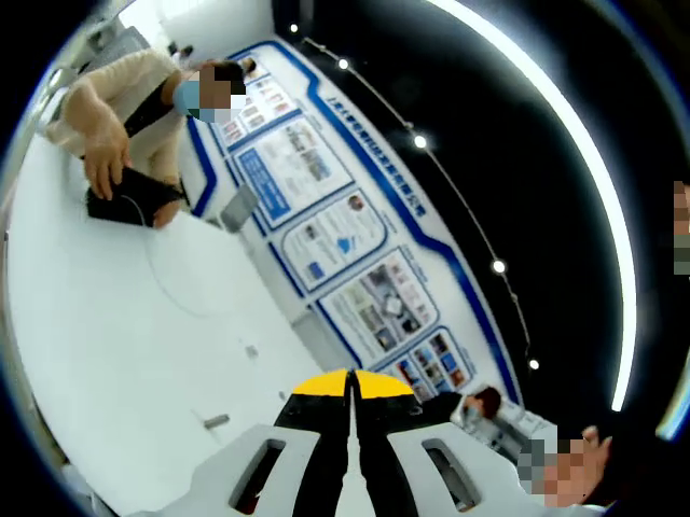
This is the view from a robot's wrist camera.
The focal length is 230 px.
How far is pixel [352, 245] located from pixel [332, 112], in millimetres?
About 1755 millimetres, straight-line.
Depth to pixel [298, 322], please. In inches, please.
Its depth is about 47.7 inches.
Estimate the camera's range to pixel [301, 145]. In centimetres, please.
Its depth is about 239.8 centimetres.
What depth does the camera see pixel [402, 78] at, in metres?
2.128 metres, roughly.
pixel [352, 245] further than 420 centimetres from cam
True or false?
false
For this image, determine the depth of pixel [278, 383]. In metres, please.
The camera is 0.629 metres from pixel [278, 383].
